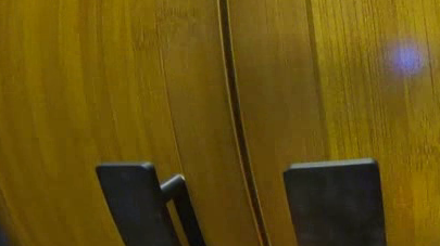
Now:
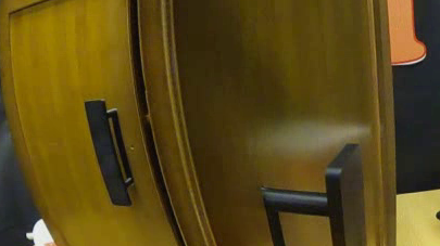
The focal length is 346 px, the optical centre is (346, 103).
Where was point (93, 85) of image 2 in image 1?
[137, 122]
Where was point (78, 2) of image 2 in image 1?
out of view
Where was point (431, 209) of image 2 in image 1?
out of view
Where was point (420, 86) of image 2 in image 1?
out of view
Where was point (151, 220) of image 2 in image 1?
out of view
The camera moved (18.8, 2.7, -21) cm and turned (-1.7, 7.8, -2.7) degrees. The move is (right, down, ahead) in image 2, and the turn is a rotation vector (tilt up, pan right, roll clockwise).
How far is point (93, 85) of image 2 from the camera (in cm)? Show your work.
In image 1: (137, 122)
Lens distortion: too large to triangulate
Estimated depth ~ 34.4 cm
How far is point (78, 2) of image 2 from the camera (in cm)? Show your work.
In image 1: out of view, so can't triangulate
Estimated depth ~ 31.5 cm
